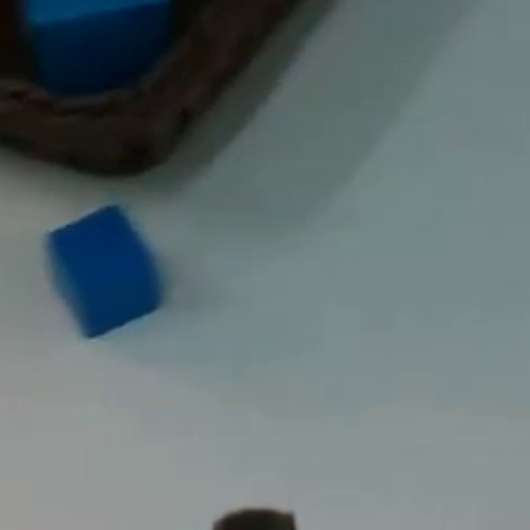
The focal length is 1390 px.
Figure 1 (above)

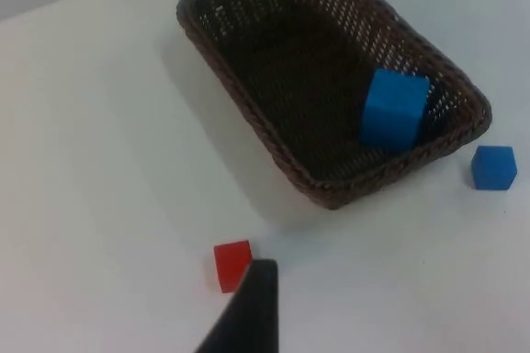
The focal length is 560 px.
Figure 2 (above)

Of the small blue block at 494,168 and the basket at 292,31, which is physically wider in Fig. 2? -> the basket
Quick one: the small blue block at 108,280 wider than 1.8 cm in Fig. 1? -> yep
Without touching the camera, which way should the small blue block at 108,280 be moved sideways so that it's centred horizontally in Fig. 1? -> right
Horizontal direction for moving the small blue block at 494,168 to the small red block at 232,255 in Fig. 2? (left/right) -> left
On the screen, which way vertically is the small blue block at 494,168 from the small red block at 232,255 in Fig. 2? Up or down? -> up
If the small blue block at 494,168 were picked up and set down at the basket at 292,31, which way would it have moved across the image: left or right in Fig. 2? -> left
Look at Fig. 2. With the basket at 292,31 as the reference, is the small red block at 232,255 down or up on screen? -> down
